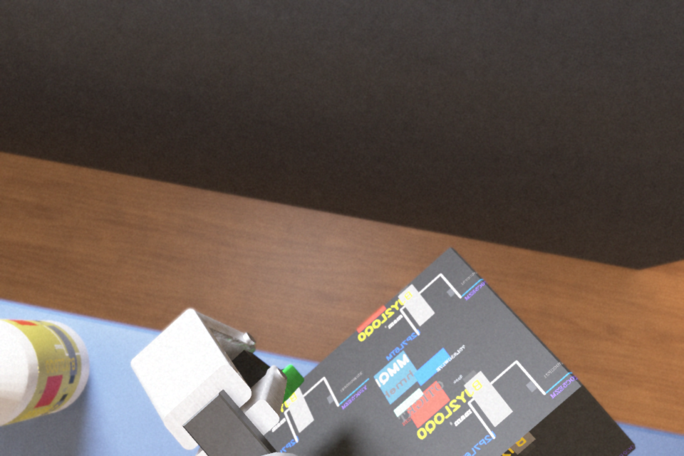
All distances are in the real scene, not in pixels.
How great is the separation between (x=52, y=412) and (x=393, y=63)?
0.310 metres

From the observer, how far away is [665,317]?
1.344 meters

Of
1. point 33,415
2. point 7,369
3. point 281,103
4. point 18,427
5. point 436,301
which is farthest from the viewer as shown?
point 281,103

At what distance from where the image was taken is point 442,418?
11.34 inches

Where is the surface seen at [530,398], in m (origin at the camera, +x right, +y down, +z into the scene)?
(0.059, 0.054, 0.271)

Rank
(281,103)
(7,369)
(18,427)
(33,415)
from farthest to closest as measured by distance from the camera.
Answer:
(281,103), (18,427), (33,415), (7,369)

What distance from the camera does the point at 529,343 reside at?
28.6 cm

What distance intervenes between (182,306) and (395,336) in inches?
43.05

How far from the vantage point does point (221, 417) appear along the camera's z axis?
0.757 ft

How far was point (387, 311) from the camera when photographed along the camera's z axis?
343mm

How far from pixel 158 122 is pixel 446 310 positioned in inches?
25.05

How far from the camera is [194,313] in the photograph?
0.247 meters

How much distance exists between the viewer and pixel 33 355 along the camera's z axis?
46.8 cm

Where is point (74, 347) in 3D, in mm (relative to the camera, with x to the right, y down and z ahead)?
(-166, 74, 533)

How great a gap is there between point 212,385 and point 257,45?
0.366 metres

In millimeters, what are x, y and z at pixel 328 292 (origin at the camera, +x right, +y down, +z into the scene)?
(-21, 103, 1375)

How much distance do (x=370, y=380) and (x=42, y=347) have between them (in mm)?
243

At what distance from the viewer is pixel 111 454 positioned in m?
0.545

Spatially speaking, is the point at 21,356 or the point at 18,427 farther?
the point at 18,427

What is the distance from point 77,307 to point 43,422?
0.875 meters

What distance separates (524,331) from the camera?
290 millimetres

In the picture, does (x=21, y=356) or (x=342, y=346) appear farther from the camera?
(x=21, y=356)

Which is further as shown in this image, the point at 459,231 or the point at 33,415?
the point at 459,231
